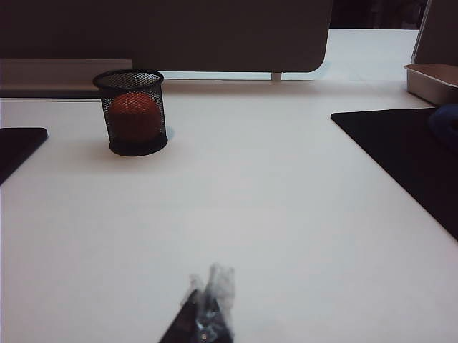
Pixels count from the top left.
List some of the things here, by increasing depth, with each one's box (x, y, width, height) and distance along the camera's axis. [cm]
1. black mesh pen holder: [93, 69, 74, 87]; 42.7 cm
2. red ball: [107, 92, 55, 51]; 43.6 cm
3. black mat: [0, 127, 48, 57]; 46.2 cm
4. black mat: [331, 108, 127, 132]; 49.2 cm
5. beige plastic tray: [404, 64, 54, 41]; 61.2 cm
6. dark desk divider panel: [0, 0, 332, 72]; 70.5 cm
7. dark desk divider panel: [412, 0, 46, 66]; 71.7 cm

